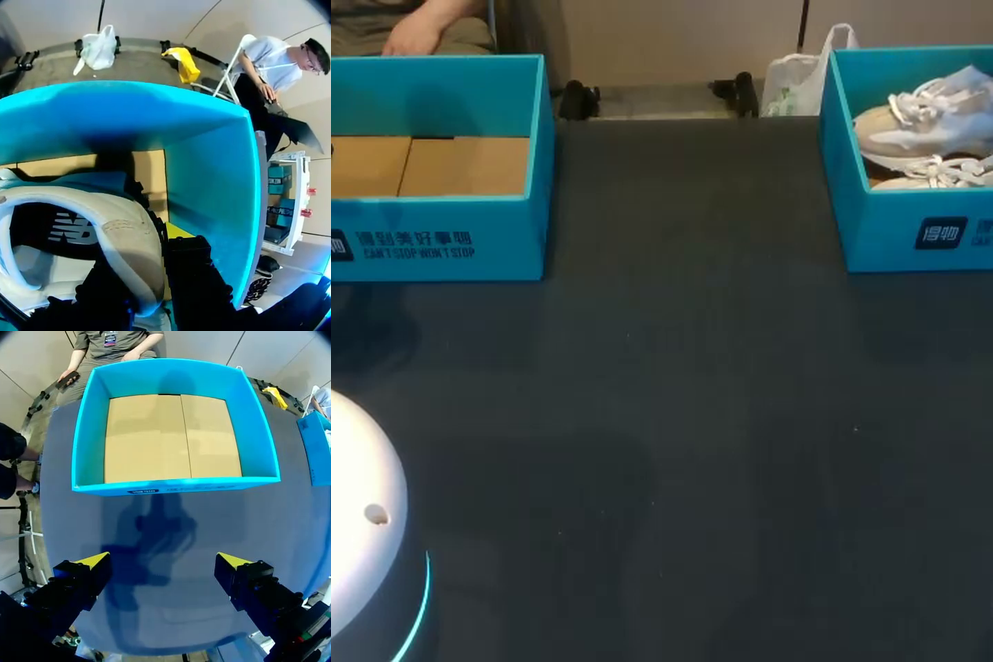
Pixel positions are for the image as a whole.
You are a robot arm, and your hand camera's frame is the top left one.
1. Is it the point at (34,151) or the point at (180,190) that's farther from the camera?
point at (180,190)
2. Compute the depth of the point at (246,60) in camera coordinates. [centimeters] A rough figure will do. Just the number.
67
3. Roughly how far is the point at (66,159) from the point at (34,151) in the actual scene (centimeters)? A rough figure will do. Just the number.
6
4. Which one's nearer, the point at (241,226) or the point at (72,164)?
point at (241,226)
